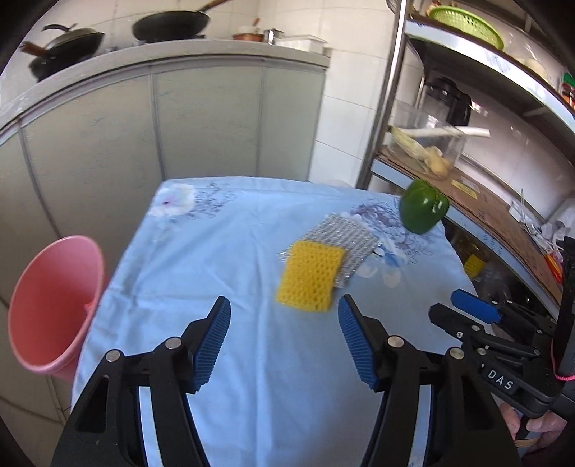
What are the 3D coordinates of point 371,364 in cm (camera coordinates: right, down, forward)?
(3.1, 4.5, 6.9)

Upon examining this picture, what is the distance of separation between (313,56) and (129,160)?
80.6 cm

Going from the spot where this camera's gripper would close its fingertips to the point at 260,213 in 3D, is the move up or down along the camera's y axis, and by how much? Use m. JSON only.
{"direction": "up", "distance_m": 0.078}

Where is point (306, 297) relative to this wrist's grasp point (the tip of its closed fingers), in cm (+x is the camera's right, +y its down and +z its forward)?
(2.0, 1.9, 8.6)

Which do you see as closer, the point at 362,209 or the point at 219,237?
the point at 219,237

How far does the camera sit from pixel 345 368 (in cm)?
17.9

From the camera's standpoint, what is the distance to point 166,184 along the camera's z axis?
344mm

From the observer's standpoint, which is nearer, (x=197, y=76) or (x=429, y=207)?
(x=429, y=207)

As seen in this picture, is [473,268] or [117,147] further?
[473,268]

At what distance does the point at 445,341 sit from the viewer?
7.79 inches

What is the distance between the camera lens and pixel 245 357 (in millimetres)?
178

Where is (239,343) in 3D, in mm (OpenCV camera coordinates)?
(-44, 93, 187)

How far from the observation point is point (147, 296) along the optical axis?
20.1cm

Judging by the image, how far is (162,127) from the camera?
0.500 m

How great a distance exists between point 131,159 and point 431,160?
82.6 cm

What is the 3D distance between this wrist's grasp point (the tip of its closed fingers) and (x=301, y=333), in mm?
90

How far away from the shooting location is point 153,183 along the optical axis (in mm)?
580

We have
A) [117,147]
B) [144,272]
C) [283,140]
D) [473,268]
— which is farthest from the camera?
[283,140]

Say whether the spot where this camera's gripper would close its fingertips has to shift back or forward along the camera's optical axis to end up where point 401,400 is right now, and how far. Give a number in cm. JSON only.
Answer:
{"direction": "back", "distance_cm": 8.4}

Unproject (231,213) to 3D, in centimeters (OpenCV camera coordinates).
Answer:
(-7.9, -4.3, 31.4)

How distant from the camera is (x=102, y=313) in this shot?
167 mm

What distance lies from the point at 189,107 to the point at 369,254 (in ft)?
2.043

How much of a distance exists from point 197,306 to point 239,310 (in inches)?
1.73

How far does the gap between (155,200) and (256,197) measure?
0.171m

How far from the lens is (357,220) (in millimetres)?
337

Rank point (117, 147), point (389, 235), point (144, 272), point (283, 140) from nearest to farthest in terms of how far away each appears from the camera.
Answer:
point (144, 272) < point (389, 235) < point (117, 147) < point (283, 140)

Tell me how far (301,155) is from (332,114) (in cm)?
26.5
